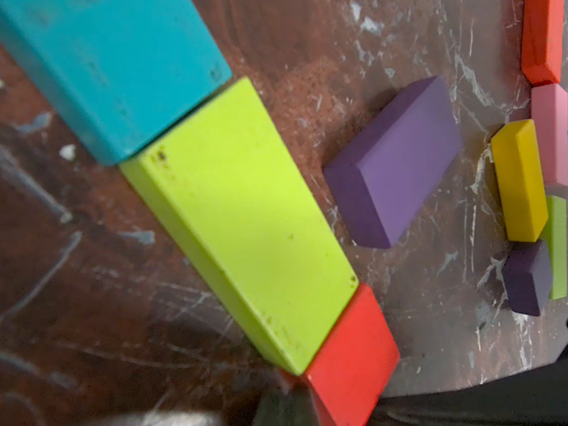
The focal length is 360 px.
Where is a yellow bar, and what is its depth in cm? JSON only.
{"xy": [216, 178], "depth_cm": 7.2}
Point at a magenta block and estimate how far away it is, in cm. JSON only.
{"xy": [384, 173], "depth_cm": 10.9}
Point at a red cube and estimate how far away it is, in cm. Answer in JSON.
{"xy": [349, 371], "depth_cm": 9.6}
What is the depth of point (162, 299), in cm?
8.0
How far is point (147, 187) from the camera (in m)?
0.069
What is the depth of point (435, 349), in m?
0.157
